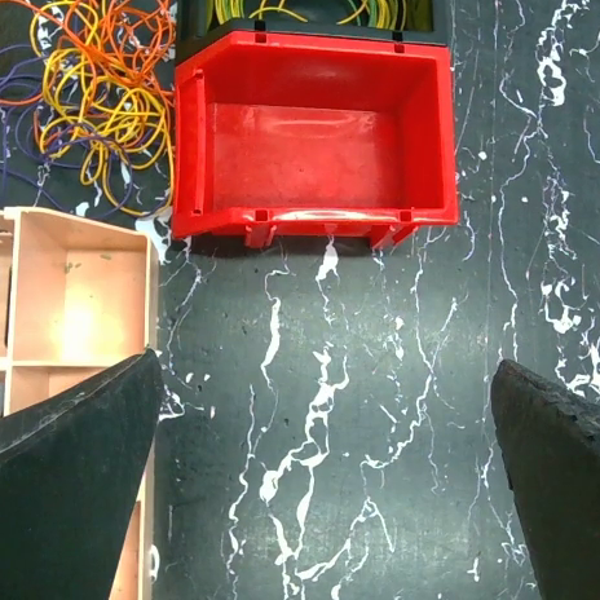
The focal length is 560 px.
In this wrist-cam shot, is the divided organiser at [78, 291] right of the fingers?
no
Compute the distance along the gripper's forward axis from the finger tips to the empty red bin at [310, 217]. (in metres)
0.168 metres
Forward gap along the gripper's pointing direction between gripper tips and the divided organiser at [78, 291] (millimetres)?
161 millimetres
